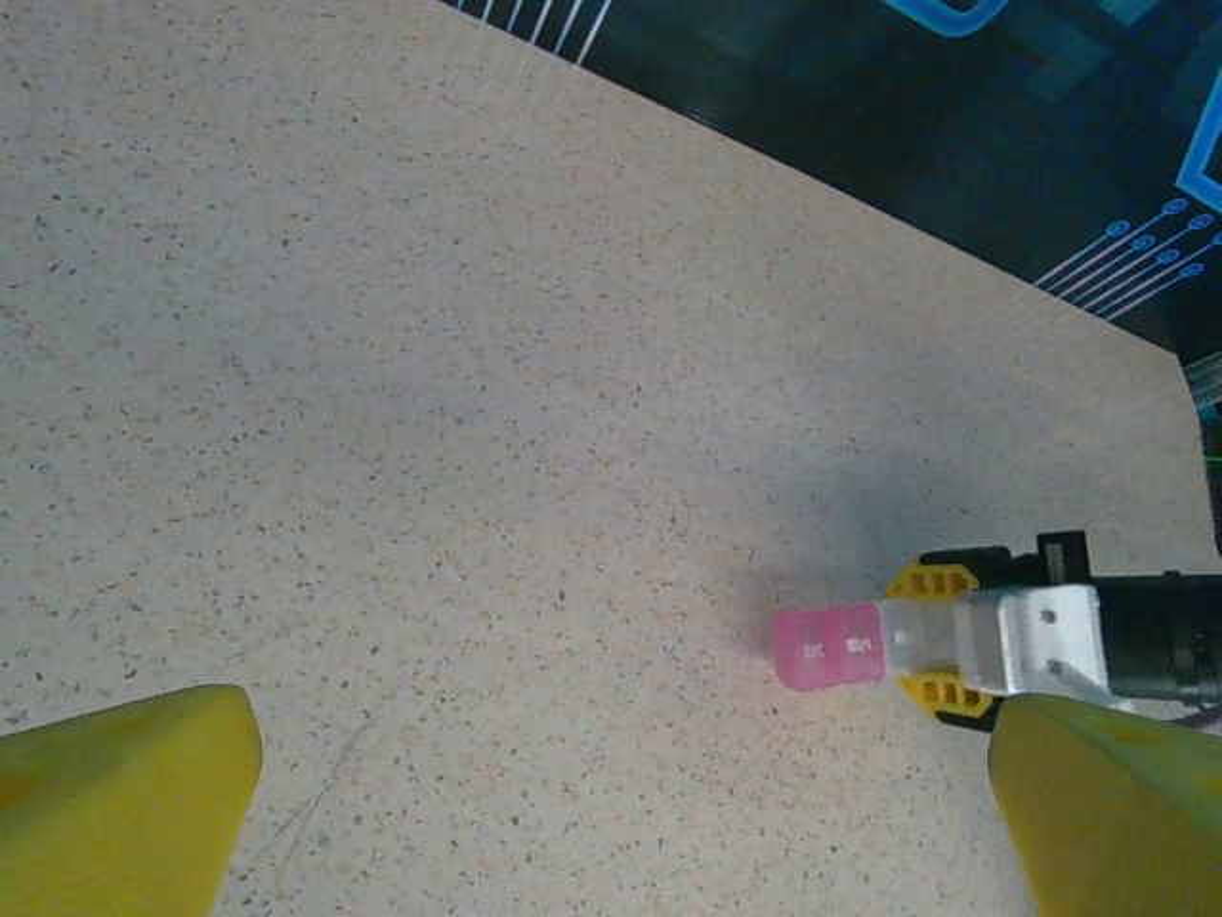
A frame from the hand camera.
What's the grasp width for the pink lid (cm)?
Around 5.5 cm
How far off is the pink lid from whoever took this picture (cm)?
Around 38.6 cm
